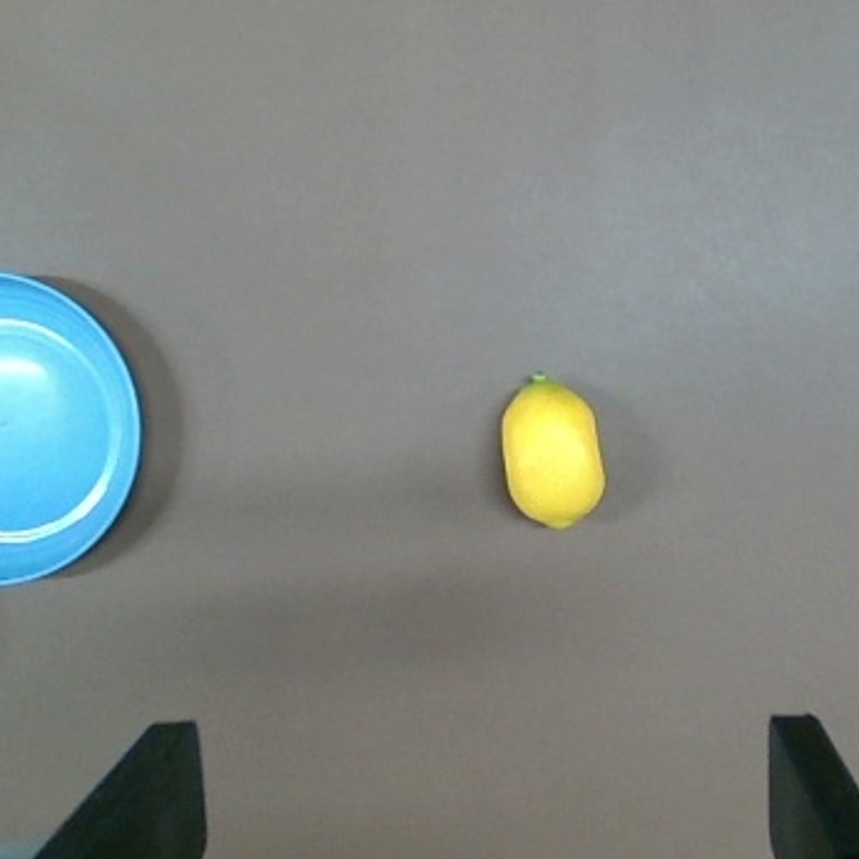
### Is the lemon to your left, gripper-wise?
Nope.

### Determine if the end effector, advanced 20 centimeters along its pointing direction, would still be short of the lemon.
Yep.

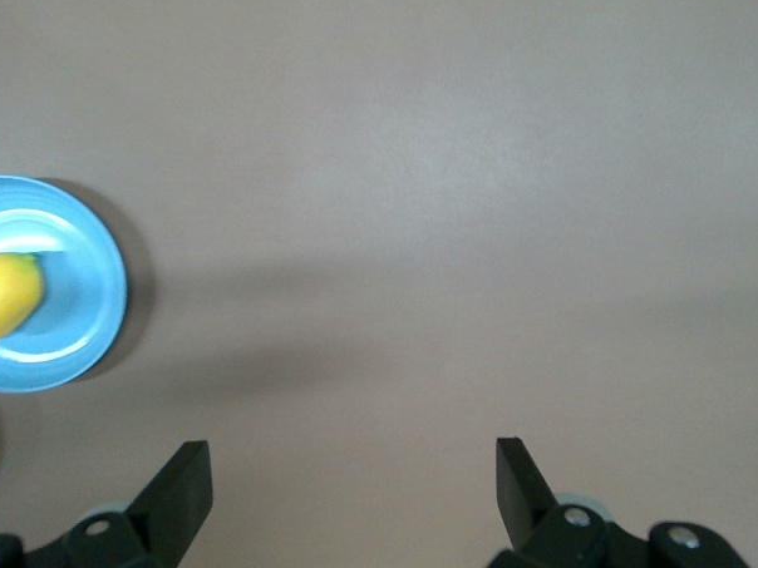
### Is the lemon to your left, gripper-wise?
Yep.

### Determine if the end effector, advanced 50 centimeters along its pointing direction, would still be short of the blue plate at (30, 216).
Nope.

